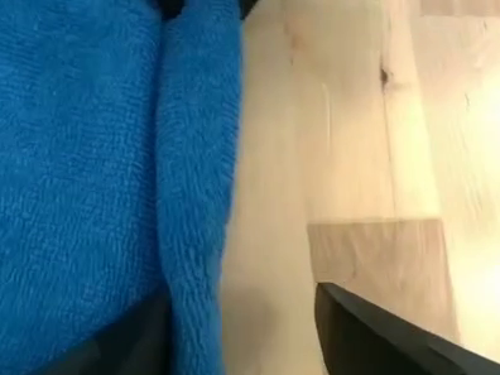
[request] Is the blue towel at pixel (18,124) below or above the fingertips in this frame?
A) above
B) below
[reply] A
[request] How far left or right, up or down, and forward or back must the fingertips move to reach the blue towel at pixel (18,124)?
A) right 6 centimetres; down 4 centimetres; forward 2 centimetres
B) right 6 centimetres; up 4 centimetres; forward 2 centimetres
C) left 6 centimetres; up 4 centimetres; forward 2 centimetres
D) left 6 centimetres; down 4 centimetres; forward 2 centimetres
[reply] C
